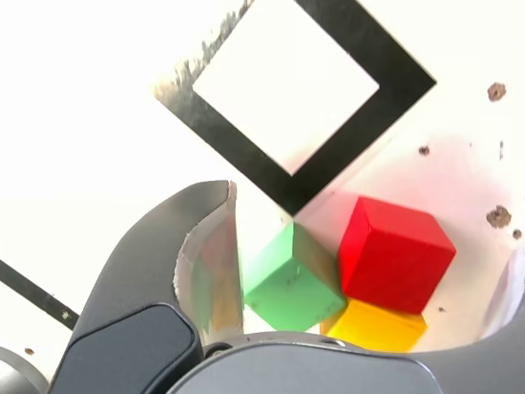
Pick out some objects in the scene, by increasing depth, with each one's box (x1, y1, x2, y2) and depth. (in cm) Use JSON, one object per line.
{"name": "red cube", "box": [338, 197, 455, 314], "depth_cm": 17.2}
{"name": "green cube", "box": [243, 224, 346, 331], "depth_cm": 18.8}
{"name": "yellow cube", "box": [321, 298, 427, 353], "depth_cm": 19.1}

